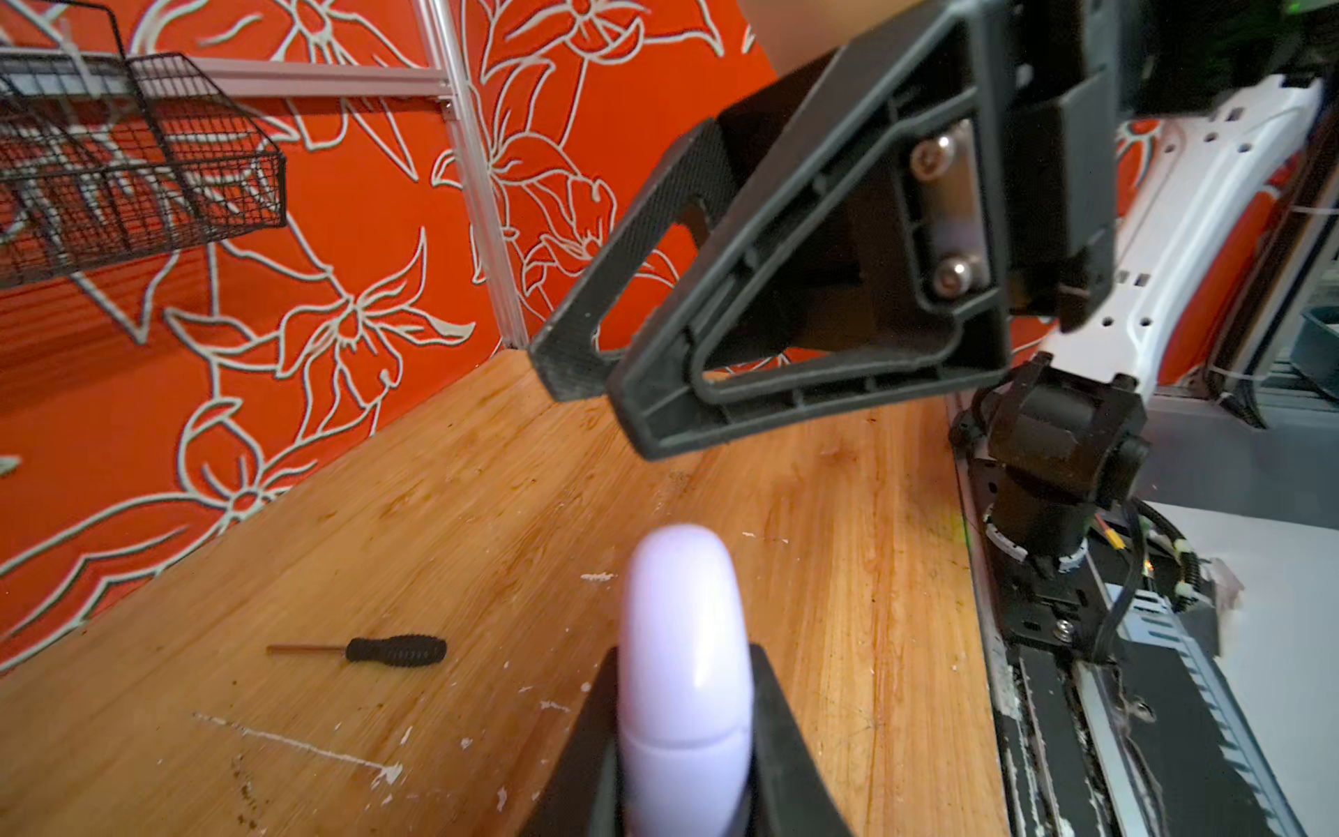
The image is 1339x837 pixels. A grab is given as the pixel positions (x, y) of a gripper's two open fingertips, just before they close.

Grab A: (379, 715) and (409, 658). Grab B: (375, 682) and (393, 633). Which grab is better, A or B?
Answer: B

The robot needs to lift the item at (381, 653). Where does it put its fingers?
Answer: [[384, 681], [411, 631]]

